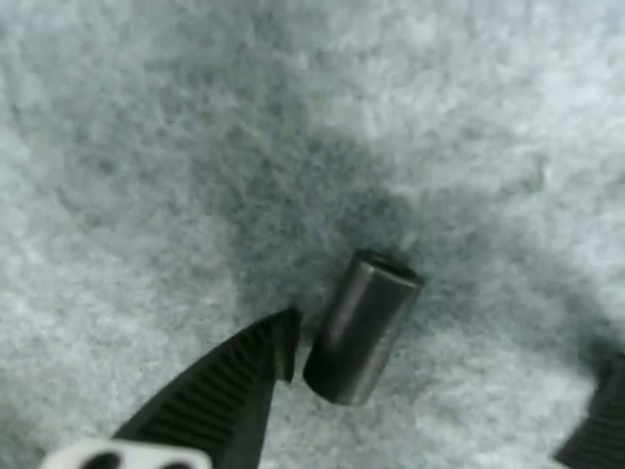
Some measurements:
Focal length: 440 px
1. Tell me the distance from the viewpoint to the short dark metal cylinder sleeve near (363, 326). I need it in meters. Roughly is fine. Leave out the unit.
0.10
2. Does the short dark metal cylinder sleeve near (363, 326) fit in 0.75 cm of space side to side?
no
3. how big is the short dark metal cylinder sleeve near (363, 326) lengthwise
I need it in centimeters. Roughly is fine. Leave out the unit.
4
